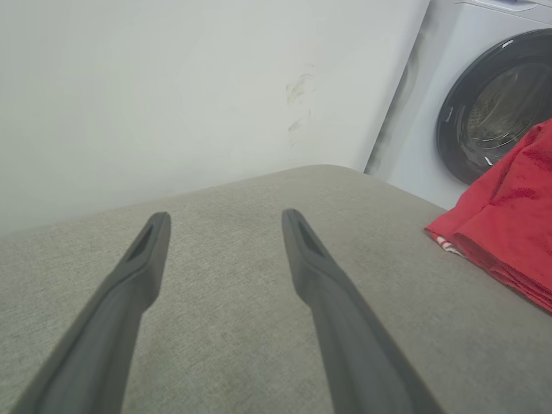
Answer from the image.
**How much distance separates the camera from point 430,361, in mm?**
219 millimeters.

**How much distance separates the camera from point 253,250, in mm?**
283 millimeters.

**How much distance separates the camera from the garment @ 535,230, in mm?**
341 millimeters.

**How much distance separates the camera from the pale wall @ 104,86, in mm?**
378 millimeters.

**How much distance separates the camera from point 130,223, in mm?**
292 millimeters.

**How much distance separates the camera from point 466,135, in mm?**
963 millimeters.

